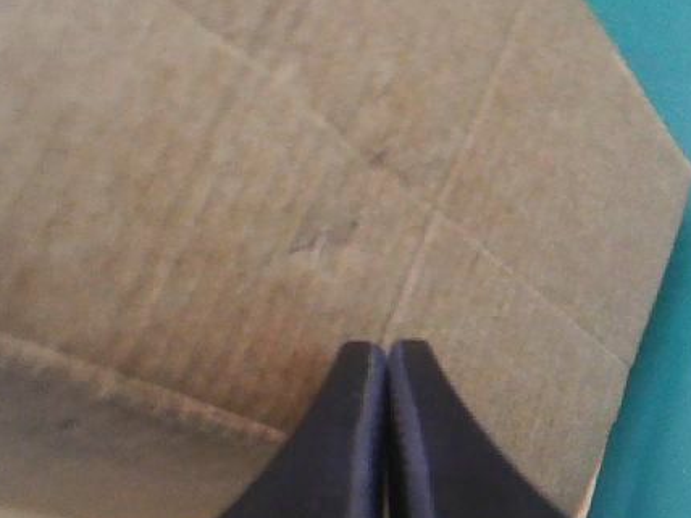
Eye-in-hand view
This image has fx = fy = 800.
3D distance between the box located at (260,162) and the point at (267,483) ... 0.045 meters
